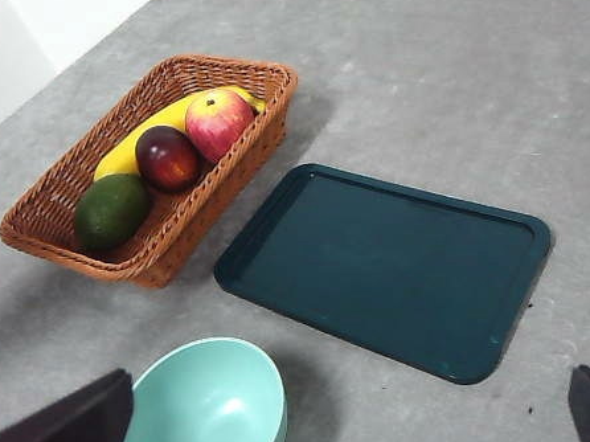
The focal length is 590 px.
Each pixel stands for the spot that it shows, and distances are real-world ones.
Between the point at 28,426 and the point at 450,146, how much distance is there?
1.741 ft

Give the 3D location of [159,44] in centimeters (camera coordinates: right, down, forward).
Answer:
(-19.1, -25.2, 88.6)

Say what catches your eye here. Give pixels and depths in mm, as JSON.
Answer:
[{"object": "red-orange apple", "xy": [218, 125], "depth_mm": 590}, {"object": "wicker basket", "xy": [56, 199], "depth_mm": 633}, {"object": "dark green tray", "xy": [386, 266], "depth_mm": 501}, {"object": "avocado", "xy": [110, 211], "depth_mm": 569}, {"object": "dark maroon fruit", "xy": [166, 156], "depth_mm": 593}, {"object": "banana", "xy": [130, 147], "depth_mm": 631}]

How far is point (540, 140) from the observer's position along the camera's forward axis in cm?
55.2

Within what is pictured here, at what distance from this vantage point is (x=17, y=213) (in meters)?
0.608

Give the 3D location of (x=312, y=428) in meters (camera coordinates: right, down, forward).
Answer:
(0.013, 0.151, 0.430)

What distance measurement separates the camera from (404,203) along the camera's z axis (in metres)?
0.544

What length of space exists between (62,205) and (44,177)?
32 mm

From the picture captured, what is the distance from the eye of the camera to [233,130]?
59.1cm

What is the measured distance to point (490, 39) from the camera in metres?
0.678

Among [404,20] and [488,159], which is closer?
[488,159]

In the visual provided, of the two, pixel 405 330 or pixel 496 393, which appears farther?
pixel 405 330

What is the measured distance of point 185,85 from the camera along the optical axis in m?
0.721

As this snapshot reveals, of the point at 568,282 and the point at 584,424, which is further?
the point at 568,282

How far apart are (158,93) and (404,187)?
31.9 cm

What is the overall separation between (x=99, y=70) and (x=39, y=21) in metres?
0.501

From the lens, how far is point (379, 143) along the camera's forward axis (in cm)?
61.3

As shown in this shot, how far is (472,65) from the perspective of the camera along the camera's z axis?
0.655 m
